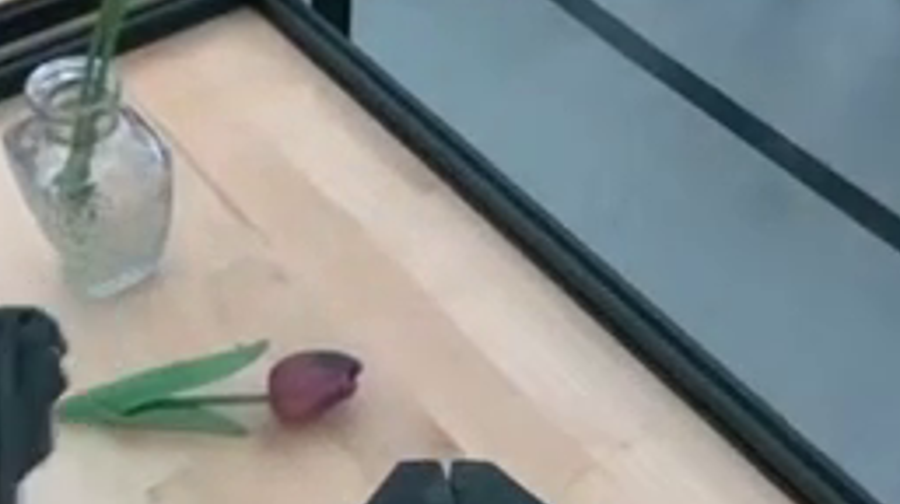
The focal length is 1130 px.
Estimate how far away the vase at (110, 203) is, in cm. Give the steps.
True size ≈ 12.6 cm
Edges: (44, 64), (147, 279)
Apparent size = √((147 − 44)² + (279 − 64)²) = 238 px
Depth = focal length × true size / apparent size = 1130 × 12.6 / 238 = 59.8 cm
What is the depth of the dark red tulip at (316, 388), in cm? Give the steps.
True size ≈ 4.3 cm
Edges: (267, 388), (355, 388)
Apparent size = 355 − 267 = 88 px
Depth = focal length × true size / apparent size = 1130 × 4.3 / 88 = 55.2 cm
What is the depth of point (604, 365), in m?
0.59
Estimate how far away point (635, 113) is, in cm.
206.6
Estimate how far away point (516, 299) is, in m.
0.62
